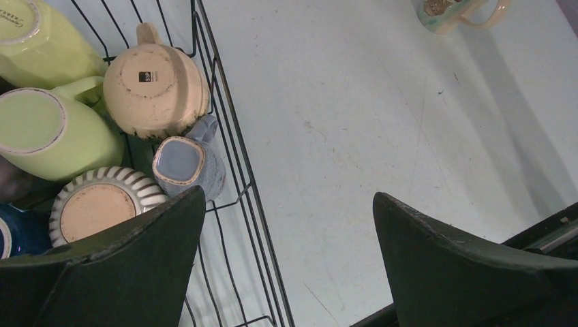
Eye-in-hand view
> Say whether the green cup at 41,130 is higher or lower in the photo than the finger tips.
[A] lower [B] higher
B
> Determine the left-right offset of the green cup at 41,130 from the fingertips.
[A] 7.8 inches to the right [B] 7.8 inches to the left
B
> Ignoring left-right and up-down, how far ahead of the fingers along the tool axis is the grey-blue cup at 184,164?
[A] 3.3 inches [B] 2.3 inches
A
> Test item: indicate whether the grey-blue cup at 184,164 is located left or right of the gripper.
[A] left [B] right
A
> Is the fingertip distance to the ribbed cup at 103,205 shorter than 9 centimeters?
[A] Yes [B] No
B
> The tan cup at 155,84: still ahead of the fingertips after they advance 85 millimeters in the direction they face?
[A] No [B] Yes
B
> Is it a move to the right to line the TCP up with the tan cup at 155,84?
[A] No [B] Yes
A
